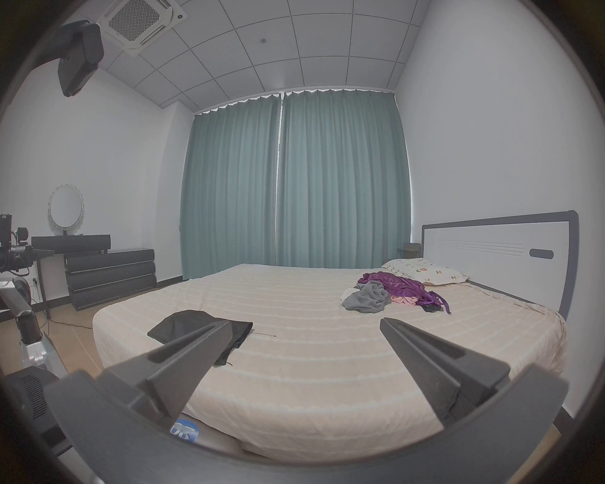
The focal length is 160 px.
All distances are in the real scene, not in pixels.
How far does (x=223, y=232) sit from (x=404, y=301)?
2.18m

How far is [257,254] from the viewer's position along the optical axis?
207.0cm

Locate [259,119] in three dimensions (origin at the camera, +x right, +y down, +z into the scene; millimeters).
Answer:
(-612, -1777, 1978)

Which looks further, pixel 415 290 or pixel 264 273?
pixel 264 273

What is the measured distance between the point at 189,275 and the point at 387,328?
2.89 metres

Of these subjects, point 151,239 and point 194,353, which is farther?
point 151,239

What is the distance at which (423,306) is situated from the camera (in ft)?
2.02

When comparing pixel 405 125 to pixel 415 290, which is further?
pixel 405 125

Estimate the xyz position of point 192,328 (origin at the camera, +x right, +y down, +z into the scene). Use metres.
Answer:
(-0.354, 0.277, 0.426)

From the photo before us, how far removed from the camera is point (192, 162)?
2.17 meters

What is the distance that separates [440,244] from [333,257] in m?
1.15

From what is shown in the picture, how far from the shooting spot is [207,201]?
215.1cm

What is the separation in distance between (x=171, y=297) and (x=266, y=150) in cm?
201.0

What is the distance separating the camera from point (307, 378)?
307 mm

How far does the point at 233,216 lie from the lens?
209.9 cm

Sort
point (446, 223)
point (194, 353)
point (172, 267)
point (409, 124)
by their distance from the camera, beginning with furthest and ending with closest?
1. point (172, 267)
2. point (409, 124)
3. point (446, 223)
4. point (194, 353)

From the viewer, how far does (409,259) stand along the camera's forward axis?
4.639 ft

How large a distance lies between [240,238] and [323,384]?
2.04 meters

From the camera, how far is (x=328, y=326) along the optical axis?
1.787ft

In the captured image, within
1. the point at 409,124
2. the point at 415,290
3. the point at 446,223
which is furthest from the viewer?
the point at 409,124

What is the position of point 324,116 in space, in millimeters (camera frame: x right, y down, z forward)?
(303, -1688, 1857)

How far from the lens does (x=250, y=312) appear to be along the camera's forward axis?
0.64 meters

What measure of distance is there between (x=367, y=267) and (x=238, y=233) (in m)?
1.70
